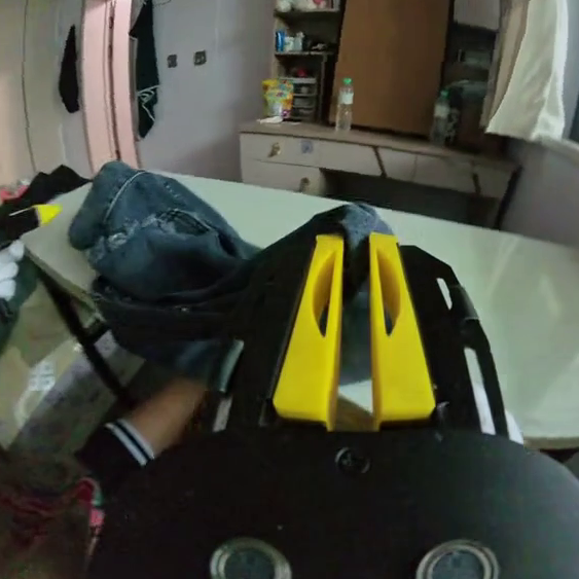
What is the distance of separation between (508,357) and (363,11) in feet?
5.05

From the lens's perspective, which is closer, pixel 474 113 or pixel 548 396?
pixel 548 396

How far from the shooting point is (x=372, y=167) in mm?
1133

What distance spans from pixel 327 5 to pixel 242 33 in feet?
2.34

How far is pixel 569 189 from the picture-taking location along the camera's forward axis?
1.757 ft

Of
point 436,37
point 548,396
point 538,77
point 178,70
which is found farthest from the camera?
point 178,70

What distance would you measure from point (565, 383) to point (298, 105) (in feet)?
5.49

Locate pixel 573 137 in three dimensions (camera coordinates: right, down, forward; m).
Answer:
(1.291, -0.671, 0.764)

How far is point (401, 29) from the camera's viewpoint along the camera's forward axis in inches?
35.22

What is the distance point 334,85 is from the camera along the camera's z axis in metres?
1.15

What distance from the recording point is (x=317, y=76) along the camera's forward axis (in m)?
1.29

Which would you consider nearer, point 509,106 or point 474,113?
point 509,106

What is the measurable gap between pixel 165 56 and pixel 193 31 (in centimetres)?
34.0

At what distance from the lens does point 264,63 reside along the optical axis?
150.6cm

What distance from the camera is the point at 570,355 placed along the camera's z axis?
23.8 centimetres

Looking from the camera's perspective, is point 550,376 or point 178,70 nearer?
point 550,376

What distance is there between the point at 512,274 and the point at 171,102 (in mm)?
2501

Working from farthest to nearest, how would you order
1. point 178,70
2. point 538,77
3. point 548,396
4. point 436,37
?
point 178,70, point 436,37, point 538,77, point 548,396

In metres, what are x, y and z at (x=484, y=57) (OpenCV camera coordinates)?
(0.936, -1.165, 0.905)

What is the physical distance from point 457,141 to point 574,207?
2.409 feet

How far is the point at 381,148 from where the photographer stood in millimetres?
1068

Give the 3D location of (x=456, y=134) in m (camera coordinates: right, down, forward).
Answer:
(0.759, -0.719, 1.059)

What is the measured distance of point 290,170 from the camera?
1.30m
